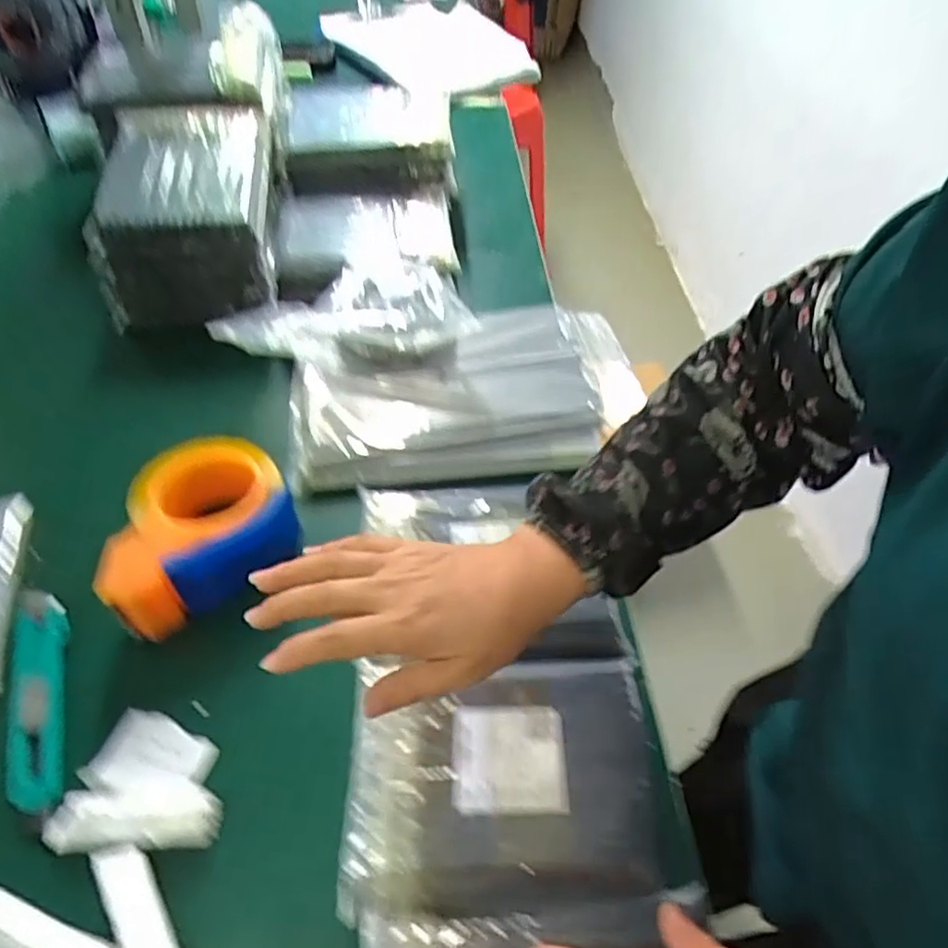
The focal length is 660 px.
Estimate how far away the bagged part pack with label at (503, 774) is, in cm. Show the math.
Opposite edges: (346, 802), (659, 804)
Physical size across the line of sight ≈ 18.9 cm
Size in pixels = √((659 - 346)² + (804 - 802)²) = 313 px
Distance from the camera = focal length · physical size / size in pixels = 660 · 18.9 / 313 = 39.9 cm
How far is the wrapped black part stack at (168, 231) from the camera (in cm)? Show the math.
Opposite edges: (178, 106), (178, 328)
Physical size across the line of sight ≈ 21.6 cm
Size in pixels = 328 - 106 = 222 px
Distance from the camera = focal length · physical size / size in pixels = 660 · 21.6 / 222 = 64.2 cm
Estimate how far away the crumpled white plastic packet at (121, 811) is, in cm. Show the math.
Opposite edges: (45, 821), (222, 812)
Physical size across the line of sight ≈ 10.4 cm
Size in pixels = √((222 - 45)² + (821 - 812)²) = 177 px
Distance from the camera = focal length · physical size / size in pixels = 660 · 10.4 / 177 = 38.8 cm
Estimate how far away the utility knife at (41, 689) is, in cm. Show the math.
Opposite edges: (41, 592), (33, 816)
Physical size across the line of sight ≈ 14.5 cm
Size in pixels = √((41 - 33)² + (816 - 592)²) = 224 px
Distance from the camera = focal length · physical size / size in pixels = 660 · 14.5 / 224 = 42.7 cm
